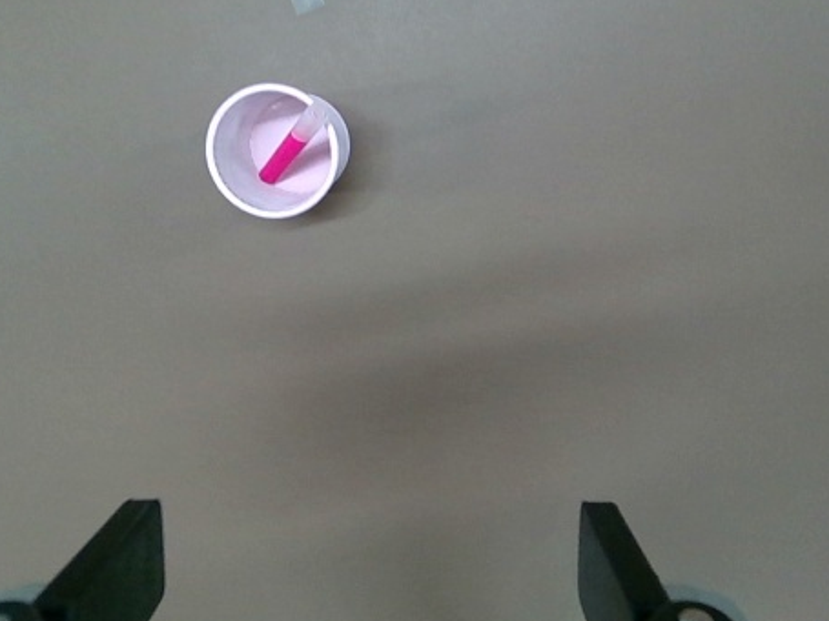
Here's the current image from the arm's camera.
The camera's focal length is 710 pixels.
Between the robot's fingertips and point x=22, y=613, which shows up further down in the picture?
point x=22, y=613
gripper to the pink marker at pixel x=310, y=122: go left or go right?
left
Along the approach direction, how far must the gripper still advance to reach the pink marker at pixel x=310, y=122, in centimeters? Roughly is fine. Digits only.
32
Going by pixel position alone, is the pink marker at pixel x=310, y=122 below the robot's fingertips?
no
